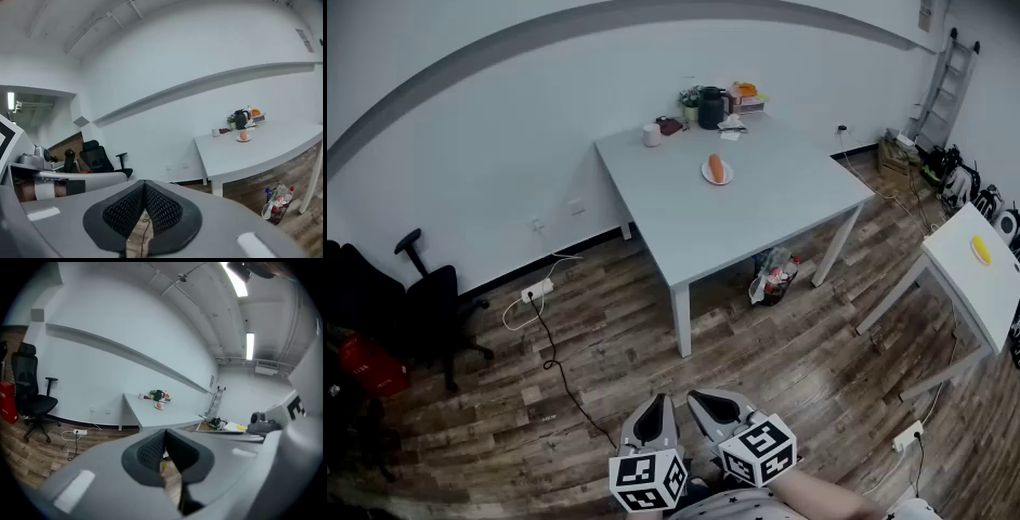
Q: Depth of pixel 94,136 from the viewer?
[a] 2.44 m
[b] 1.56 m
[c] 0.63 m
[d] 0.99 m
A: b
Q: Depth to pixel 157,69, please.
[a] 2.50 m
[b] 5.08 m
[c] 1.23 m
A: c
Q: What's the depth of pixel 85,119 in this frame?
[a] 0.74 m
[b] 0.37 m
[c] 1.46 m
[d] 0.19 m
A: c
Q: What's the range from the camera to pixel 230,90?
[a] 1.17 m
[b] 0.60 m
A: a
Q: How far does pixel 98,160 lie from the point of view of this shot?
[a] 2.66 m
[b] 1.45 m
A: b
Q: So how far away from us is pixel 191,151 in this picture?
[a] 1.36 m
[b] 2.99 m
A: a
